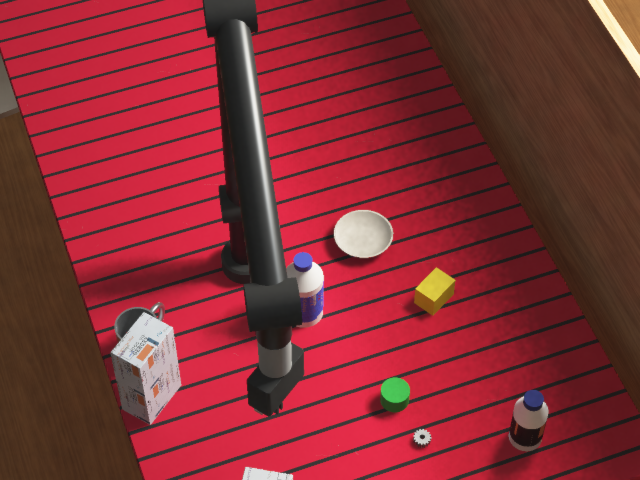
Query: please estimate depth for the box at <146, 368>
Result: 2.27 m
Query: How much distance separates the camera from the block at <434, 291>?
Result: 2.48 m
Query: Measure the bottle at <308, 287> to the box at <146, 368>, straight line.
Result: 0.30 m
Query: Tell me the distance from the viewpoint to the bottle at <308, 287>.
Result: 2.41 m
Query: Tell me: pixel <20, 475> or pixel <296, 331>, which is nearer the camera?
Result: Pixel <296, 331>
